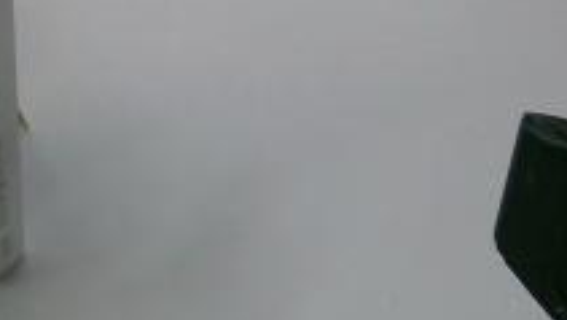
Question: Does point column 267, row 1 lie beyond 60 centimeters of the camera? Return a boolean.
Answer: False

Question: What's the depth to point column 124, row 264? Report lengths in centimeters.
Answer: Along the camera's viewing axis, point column 124, row 264 is 21.7 centimeters out.

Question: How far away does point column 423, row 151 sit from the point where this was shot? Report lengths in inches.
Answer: The distance between the lens and point column 423, row 151 is 10.7 inches.

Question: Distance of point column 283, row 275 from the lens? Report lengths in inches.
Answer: The z-distance from the camera to point column 283, row 275 is 8.9 inches.

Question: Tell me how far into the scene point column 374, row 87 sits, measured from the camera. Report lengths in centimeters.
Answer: Along the camera's viewing axis, point column 374, row 87 is 29.0 centimeters out.

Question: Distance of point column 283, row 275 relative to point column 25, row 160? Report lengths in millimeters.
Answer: The 3D distance between point column 25, row 160 and point column 283, row 275 comes to 118 millimeters.

